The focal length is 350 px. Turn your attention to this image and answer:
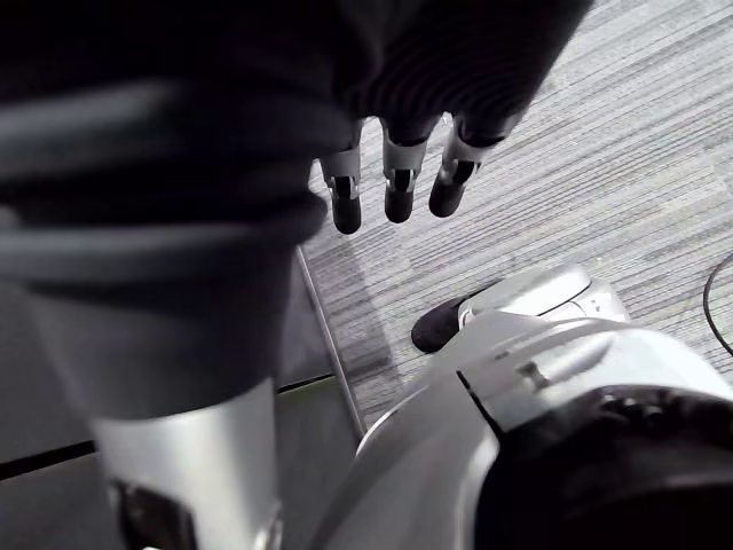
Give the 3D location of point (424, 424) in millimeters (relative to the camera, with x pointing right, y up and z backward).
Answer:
(23, -48, -122)

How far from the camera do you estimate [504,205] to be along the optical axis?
649mm

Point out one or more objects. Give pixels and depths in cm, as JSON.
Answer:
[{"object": "floor", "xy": [596, 149], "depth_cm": 61.6}]

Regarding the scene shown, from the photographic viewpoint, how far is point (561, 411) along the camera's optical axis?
99mm

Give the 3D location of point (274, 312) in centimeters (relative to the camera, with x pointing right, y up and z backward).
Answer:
(-1.8, -0.5, -7.3)

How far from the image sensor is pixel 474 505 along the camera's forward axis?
3.47 inches

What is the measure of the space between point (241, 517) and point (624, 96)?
0.825 metres

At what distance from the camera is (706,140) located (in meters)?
0.578

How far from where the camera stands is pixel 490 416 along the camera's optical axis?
0.374 ft

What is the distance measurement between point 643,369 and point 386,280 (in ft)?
1.971

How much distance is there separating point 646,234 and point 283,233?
74.0 centimetres

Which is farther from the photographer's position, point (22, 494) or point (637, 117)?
point (637, 117)

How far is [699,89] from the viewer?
1.908ft

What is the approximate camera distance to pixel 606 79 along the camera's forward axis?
24.26 inches

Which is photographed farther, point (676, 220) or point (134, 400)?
point (676, 220)

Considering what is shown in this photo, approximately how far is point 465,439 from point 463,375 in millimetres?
43

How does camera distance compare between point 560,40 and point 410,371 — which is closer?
point 560,40

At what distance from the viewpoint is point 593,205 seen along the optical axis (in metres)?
0.615
